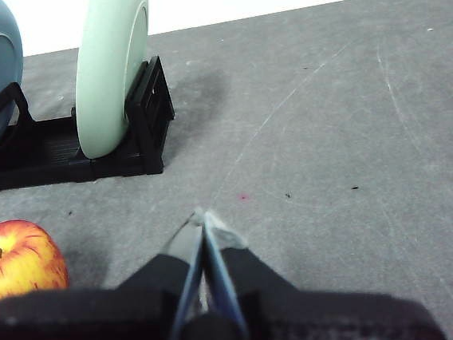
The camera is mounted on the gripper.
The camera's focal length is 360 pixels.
Input: How far ahead along the tool axis is the apple at 10,258 from the TCP (inches)?
Output: Along the tool axis, the apple at 10,258 sits beyond the tool tip by 2 in.
Input: side-to-side offset of the apple at 10,258 from fingertips
Measure in inches.
Output: The left/right displacement of the apple at 10,258 relative to the tool tip is 4 in left.
Input: The apple at 10,258 - up or down from the gripper axis in the wrist image?
Output: Aiming the end effector at the apple at 10,258 requires, in the camera image, a move down.
